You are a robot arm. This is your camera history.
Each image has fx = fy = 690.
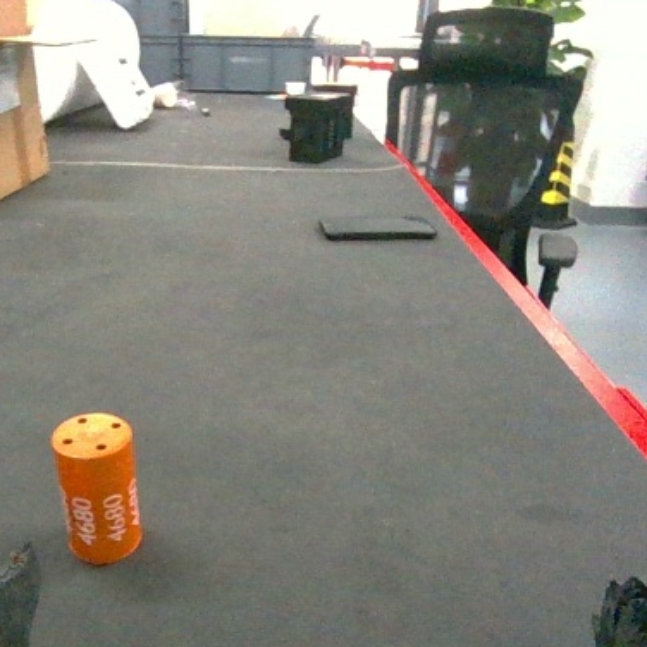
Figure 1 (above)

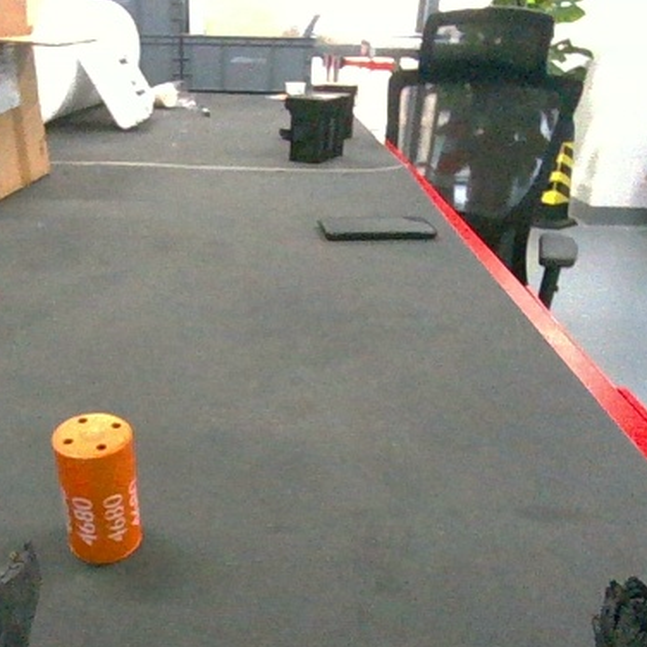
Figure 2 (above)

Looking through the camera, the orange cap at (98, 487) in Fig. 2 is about 384 millimeters away.
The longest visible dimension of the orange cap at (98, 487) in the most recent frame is 91 millimeters.
